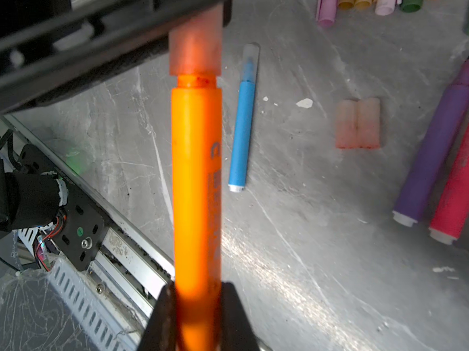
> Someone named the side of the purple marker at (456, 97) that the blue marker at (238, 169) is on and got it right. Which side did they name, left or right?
left
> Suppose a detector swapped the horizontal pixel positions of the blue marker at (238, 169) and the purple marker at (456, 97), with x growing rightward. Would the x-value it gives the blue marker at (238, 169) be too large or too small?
too large
